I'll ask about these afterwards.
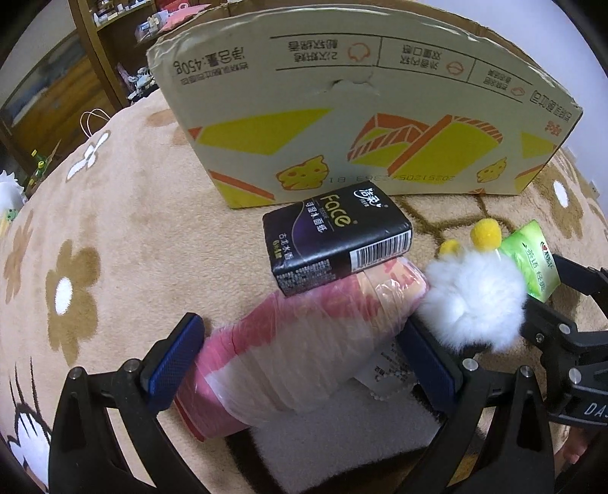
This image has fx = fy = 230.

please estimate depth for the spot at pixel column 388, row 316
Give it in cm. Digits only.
9.2
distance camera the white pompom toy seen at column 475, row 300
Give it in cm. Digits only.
7.6
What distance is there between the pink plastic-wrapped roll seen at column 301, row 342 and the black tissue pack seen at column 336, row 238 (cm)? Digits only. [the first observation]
4.6
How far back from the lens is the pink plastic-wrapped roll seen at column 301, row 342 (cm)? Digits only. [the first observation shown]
9.1
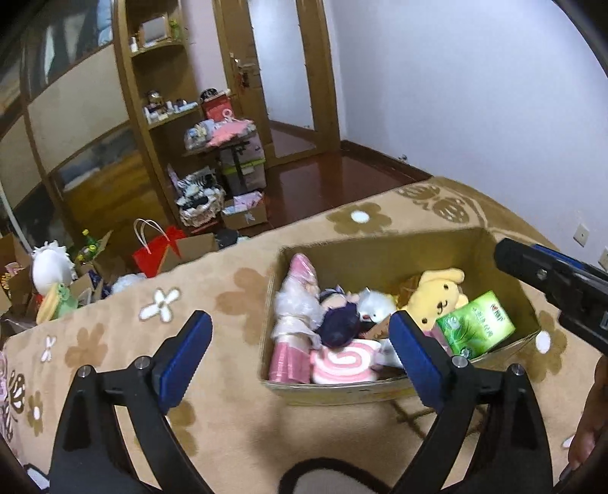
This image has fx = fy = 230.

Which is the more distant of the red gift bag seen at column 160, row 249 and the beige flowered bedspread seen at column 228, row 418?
red gift bag
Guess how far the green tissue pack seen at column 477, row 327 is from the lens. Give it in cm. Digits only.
15.7
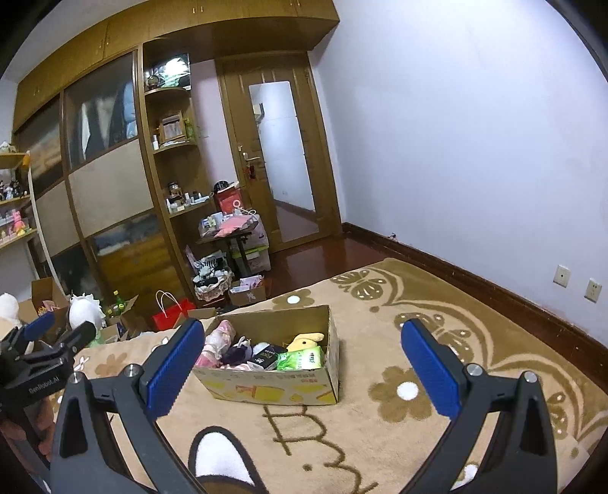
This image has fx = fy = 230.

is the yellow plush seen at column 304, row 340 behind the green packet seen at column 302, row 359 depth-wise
Yes
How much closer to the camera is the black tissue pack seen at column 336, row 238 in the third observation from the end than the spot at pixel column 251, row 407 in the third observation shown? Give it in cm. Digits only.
25.1
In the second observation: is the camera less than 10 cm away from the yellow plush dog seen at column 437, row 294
No
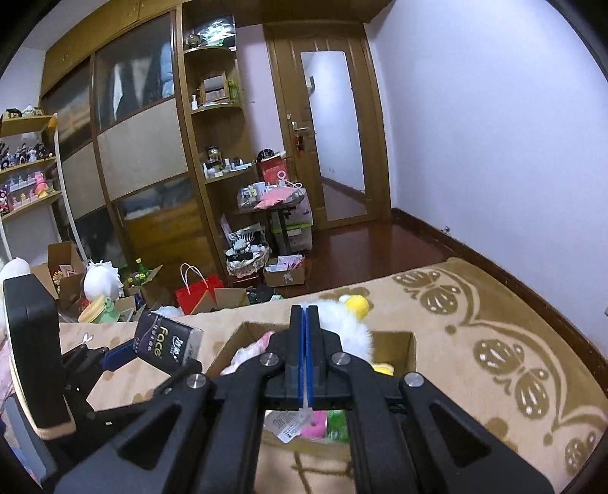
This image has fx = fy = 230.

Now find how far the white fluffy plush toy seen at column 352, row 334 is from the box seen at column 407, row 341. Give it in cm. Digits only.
17.8
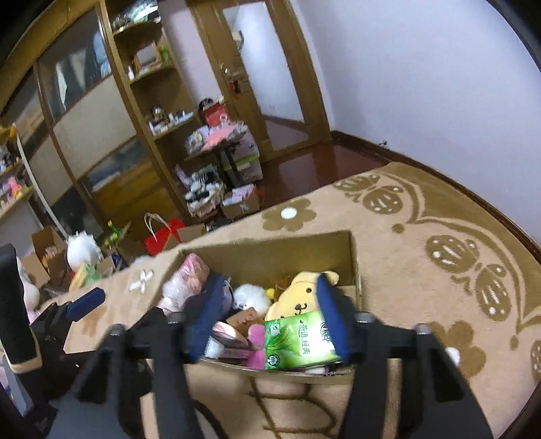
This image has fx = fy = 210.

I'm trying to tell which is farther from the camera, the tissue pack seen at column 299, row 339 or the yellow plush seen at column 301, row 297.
yellow plush
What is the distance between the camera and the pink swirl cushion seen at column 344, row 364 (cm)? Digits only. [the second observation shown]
19.3
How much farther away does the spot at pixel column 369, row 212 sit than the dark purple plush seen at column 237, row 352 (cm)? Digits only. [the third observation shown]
161.8
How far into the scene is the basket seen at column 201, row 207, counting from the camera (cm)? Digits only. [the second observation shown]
113.1
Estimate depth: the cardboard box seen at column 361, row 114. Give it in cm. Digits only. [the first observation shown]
8.3
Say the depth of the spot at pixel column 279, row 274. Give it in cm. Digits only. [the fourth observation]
135.3
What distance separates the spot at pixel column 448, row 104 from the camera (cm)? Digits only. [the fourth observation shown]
104.2
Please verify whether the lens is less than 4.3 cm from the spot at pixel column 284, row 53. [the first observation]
No
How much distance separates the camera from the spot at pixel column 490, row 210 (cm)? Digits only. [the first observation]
13.5
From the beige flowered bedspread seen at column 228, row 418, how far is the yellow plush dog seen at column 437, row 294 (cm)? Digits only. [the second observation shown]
27.7
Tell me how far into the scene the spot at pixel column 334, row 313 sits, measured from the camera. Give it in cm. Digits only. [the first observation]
9.6
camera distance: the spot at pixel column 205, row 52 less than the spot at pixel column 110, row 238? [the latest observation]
No
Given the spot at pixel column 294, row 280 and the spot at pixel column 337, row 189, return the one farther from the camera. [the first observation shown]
spot at pixel column 337, row 189
